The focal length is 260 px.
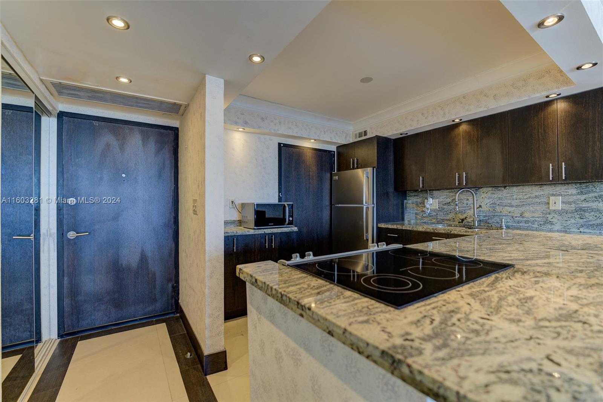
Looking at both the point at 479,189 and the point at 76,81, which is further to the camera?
the point at 479,189

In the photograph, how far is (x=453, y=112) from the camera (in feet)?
9.80

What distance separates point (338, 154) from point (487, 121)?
6.65ft

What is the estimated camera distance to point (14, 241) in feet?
5.93

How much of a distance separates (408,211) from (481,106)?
5.44 feet

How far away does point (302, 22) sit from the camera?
146 centimetres

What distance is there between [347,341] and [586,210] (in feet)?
10.2

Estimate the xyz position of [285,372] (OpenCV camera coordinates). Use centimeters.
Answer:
(-6, 61, 94)

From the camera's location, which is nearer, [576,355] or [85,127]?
[576,355]

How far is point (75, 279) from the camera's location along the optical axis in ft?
8.45

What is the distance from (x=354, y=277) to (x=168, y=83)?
2169 millimetres

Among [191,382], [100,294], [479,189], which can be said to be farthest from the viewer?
[479,189]

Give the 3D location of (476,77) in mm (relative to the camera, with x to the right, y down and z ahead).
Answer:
(1853, -1304, 2762)

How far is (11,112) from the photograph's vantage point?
1.63 m

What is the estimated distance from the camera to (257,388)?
1.15 metres

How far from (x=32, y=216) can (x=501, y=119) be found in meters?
4.42

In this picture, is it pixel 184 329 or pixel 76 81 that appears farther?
pixel 184 329

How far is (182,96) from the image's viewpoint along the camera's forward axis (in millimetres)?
2404

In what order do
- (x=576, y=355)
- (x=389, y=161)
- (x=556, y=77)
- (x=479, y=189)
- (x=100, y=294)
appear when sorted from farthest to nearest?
(x=389, y=161)
(x=479, y=189)
(x=100, y=294)
(x=556, y=77)
(x=576, y=355)

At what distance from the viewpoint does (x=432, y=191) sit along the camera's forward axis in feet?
12.0

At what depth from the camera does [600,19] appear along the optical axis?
1587 mm

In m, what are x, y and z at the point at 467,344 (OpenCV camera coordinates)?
(0.31, 0.27, 0.49)

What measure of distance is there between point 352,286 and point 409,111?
127 inches
